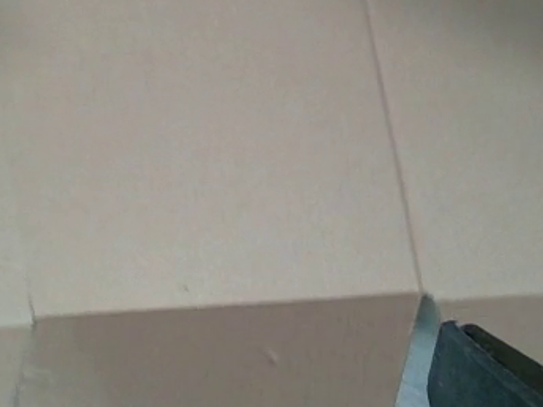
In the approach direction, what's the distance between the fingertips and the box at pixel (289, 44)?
0.156 m
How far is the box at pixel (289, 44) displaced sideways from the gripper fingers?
0.031 m to the right
